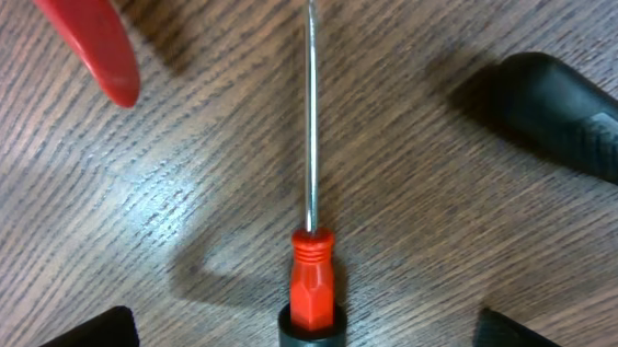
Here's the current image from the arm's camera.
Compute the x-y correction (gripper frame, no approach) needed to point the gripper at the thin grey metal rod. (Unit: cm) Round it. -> 0 cm right / 7 cm up
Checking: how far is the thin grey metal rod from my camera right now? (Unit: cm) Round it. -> About 8 cm
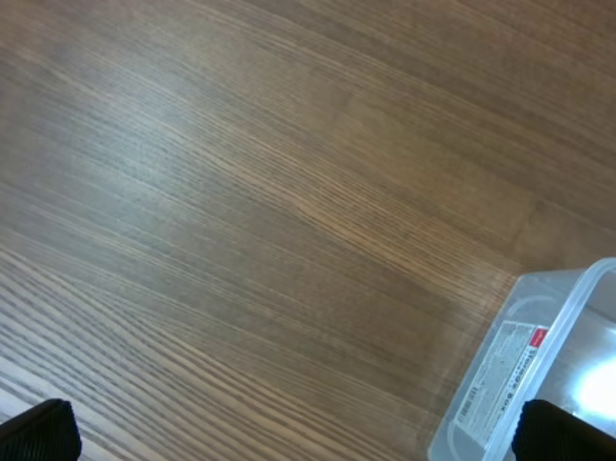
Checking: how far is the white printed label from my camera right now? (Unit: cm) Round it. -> About 30 cm
